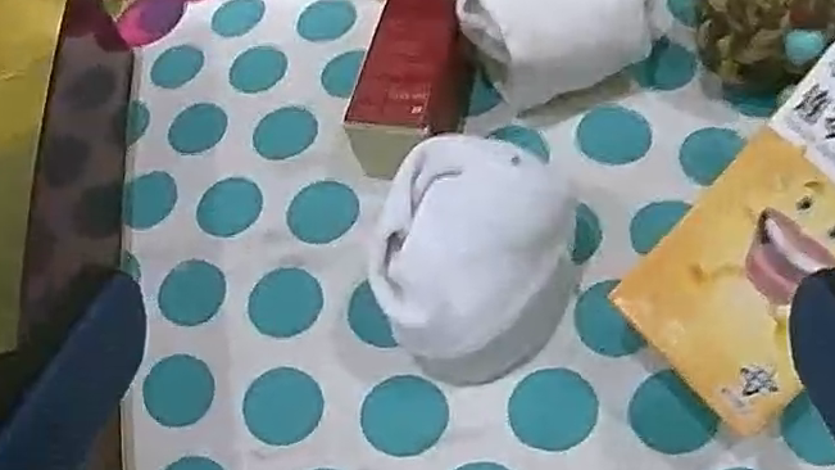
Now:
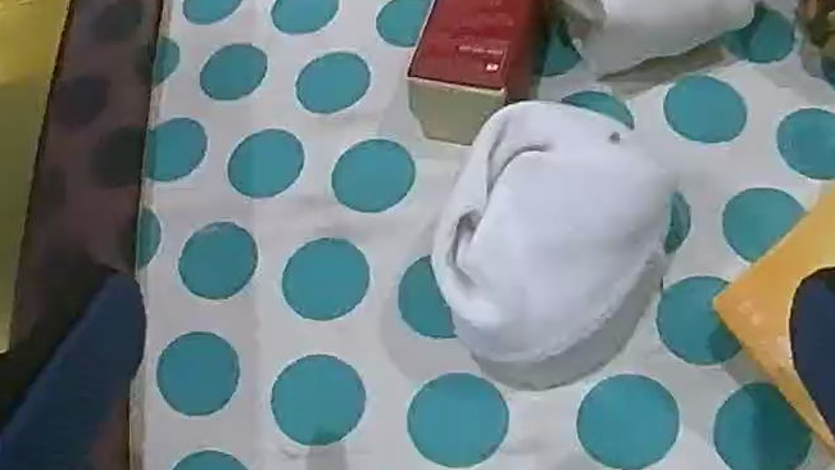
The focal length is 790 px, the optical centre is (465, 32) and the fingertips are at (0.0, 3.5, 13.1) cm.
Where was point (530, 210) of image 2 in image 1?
[447, 225]
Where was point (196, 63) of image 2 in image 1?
[165, 123]
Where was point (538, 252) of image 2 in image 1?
[455, 260]
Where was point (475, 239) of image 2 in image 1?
[401, 252]
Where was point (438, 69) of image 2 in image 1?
[370, 114]
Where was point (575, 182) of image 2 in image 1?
[484, 199]
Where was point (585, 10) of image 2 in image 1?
[496, 55]
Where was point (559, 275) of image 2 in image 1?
[475, 279]
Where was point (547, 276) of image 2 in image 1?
[464, 280]
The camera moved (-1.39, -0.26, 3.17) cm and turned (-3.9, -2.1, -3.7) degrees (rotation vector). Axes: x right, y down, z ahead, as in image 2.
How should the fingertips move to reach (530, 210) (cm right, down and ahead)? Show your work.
Same point in image 1: (447, 225)
Lens distortion: small
With the camera's turn undone = (447, 225) rotated by (3.9, 2.1, 3.7) degrees = (465, 168)
Shift in x = 465 − 530 = -65 px
Pixels from centre = 465 − 465 = 0 px
Depth = (focal length × move right − pixels from centre × move ahead) / shift = (790 × (-1.39) − 0 × 3.17) / (-65) = (-1098.1 − 0) / (-65) = -1098.1 / (-65) = 16.9 cm
Right of the camera = (x − centre x) × depth / focal length = (530 − 465) × 16.9 / 790 = 1.4 cm
Down from the camera = (y − centre y) × depth / focal length = (210 − 32) × 16.9 / 790 = 3.8 cm
From the fingertips = (right, down, depth) − fingertips = (1.4, 3.8, 16.9) − (0.0, 3.5, 13.1) = (1.4, 0.3, 3.8) cm
Between the fingers? no
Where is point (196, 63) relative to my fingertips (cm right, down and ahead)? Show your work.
Same point in image 1: (165, 123)
Lens distortion: too large to triangulate
Depth ≈ 25.9 cm
Right of the camera ≈ -9.2 cm
Down from the camera ≈ 1.1 cm
From the fingertips = (right, down, depth) − fingertips = (-9.2, 1.1, 25.9) − (0.0, 3.5, 13.1) = (-9.2, -2.4, 12.8) cm
Between the fingers? no
